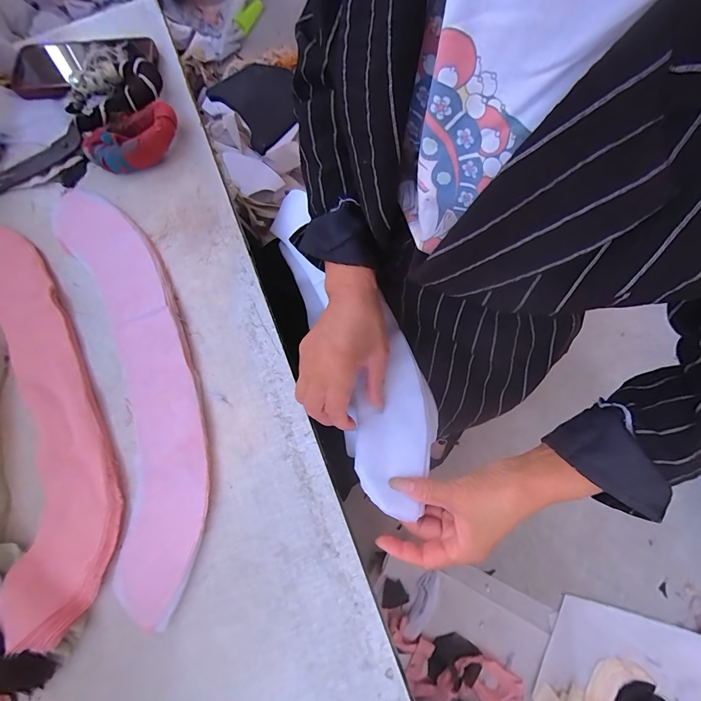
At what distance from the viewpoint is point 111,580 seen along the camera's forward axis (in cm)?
30.7

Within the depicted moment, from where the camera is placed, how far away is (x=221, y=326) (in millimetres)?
360

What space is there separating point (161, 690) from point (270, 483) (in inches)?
6.98

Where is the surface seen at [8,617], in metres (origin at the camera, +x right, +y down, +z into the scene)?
(-0.274, 0.214, 0.283)

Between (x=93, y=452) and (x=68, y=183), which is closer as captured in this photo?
(x=93, y=452)

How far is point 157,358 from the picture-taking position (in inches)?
13.66

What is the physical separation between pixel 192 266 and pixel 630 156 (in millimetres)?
369

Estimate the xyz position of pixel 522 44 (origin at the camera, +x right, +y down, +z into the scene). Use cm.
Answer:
(7.4, -13.1, 15.2)

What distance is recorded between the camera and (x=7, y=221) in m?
0.40

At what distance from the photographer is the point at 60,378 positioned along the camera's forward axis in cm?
35.0

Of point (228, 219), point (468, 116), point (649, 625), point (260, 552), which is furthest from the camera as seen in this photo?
point (649, 625)

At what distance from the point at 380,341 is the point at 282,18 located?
1.24 meters

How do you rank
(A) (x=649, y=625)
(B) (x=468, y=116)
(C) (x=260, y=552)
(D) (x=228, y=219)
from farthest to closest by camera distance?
(A) (x=649, y=625), (D) (x=228, y=219), (C) (x=260, y=552), (B) (x=468, y=116)

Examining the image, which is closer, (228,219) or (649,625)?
(228,219)

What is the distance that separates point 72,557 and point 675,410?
1.637 ft

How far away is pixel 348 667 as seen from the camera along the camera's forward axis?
287mm

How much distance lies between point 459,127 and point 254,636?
0.40m

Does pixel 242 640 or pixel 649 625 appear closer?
pixel 242 640

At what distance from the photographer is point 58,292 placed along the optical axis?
381 millimetres

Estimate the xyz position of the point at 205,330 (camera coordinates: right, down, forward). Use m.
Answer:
(-0.147, -0.021, 0.358)

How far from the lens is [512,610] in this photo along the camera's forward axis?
0.66m

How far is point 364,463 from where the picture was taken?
0.33m

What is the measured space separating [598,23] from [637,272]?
0.372 ft
